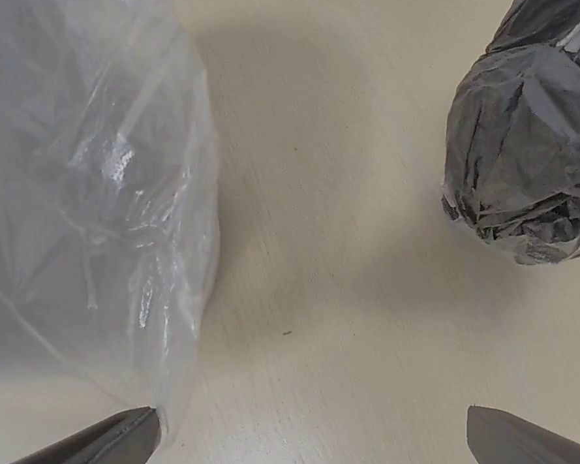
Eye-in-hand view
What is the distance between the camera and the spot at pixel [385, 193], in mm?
222 mm
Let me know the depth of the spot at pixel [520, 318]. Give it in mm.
177 mm
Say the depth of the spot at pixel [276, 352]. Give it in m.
0.203 m
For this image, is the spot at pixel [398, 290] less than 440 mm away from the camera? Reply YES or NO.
YES
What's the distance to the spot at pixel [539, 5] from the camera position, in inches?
3.2 in
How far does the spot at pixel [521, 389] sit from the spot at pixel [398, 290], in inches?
3.9 in
